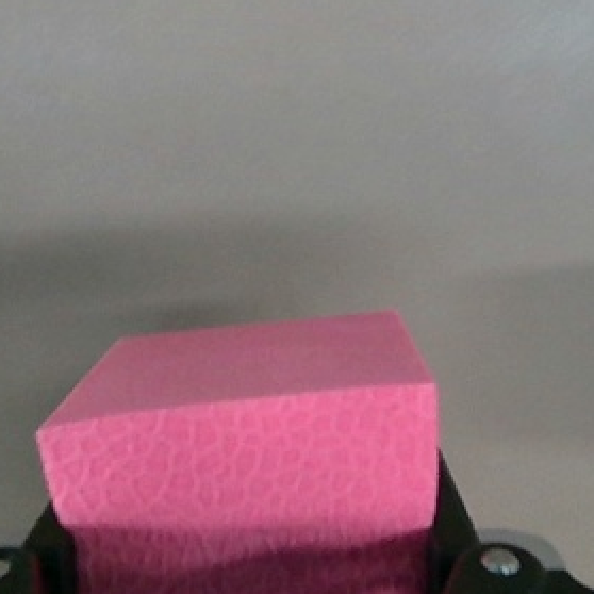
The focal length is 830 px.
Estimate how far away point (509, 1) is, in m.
0.30
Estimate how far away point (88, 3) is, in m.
0.32
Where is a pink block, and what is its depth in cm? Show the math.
Pixel: (239, 475)
Edges: (54, 501), (433, 501)
Apparent span = 433 - 54 = 379 px
Real span ≈ 5.7 cm
Depth = focal length × real span / apparent span = 830 × 5.7 / 379 = 12.5 cm
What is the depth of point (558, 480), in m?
0.31
